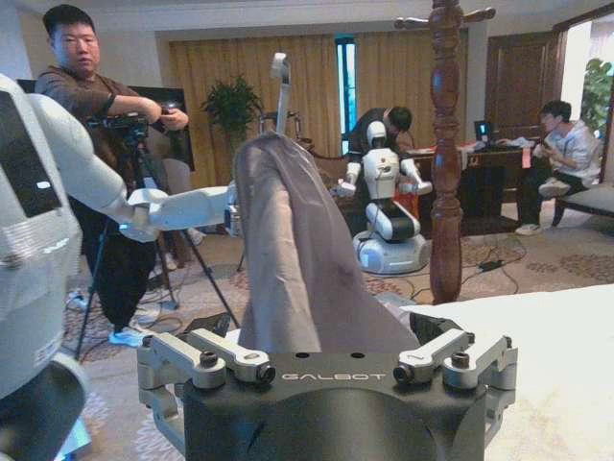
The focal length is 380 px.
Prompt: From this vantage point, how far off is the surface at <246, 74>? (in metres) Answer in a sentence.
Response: The surface at <246, 74> is at a depth of 4.57 m.

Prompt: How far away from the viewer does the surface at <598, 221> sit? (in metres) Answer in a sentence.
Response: In camera coordinates, the surface at <598, 221> has a depth of 3.80 m.

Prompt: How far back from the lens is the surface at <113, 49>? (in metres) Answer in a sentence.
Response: The estimated depth of the surface at <113, 49> from the camera is 3.98 m.

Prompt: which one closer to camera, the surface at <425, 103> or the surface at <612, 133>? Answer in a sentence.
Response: Of the surface at <425, 103> and the surface at <612, 133>, the shallower in depth is the surface at <612, 133>.

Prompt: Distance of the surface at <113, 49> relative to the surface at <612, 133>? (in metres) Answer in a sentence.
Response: Taking depth into account, the surface at <612, 133> and the surface at <113, 49> are 5.29 m apart.

